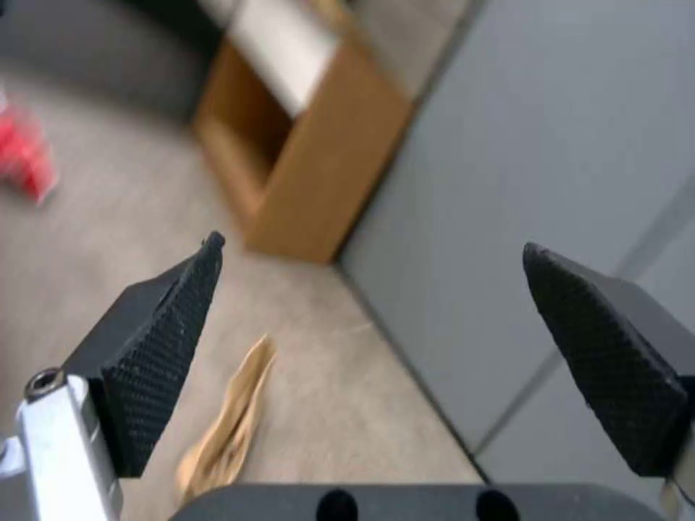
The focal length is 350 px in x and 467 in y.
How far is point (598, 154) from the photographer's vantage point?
28.88 inches

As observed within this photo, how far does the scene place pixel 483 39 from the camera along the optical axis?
0.857 m

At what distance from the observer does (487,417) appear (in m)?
0.846

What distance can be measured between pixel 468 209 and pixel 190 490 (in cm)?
74.0

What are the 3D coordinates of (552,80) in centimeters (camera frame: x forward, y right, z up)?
(77.9, 45.3, 29.9)

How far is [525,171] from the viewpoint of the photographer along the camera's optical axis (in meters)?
0.808

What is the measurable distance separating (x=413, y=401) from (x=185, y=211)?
0.601 metres

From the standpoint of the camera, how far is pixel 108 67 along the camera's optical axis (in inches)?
31.83

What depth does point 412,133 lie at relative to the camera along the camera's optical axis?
95.8 cm

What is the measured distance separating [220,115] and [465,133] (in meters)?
0.668

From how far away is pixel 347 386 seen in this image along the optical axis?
2.319 feet

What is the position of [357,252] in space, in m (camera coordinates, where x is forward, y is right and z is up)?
(1.049, 0.025, 0.017)

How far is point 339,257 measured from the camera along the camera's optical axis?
108.3 centimetres

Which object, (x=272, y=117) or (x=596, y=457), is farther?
(x=272, y=117)

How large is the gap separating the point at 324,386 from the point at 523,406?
47.2 centimetres

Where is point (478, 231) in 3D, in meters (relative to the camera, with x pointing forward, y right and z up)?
(0.863, 0.316, 0.052)

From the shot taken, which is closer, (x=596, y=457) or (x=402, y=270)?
(x=596, y=457)

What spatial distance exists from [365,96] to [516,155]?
0.365 meters

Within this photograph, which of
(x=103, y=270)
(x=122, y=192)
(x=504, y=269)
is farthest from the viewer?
(x=504, y=269)

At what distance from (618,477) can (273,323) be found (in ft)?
2.384

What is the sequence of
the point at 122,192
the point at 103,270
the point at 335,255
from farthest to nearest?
the point at 335,255 → the point at 122,192 → the point at 103,270

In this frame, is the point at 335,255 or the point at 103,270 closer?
the point at 103,270

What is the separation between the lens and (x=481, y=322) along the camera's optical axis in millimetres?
858
